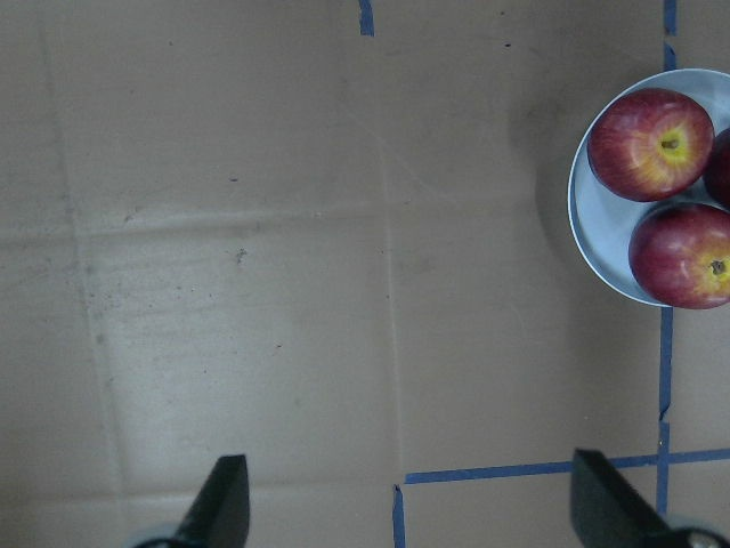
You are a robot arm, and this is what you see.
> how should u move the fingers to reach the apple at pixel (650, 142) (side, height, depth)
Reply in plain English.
Shift 17.8 cm right, 12.4 cm up and 21.1 cm forward.
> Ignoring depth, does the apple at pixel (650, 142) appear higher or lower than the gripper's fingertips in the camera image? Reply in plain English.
In the camera image, the apple at pixel (650, 142) appears higher than the gripper's fingertips.
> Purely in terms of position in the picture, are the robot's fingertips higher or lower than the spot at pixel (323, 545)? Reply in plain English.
In the picture, the robot's fingertips appear higher than the spot at pixel (323, 545).
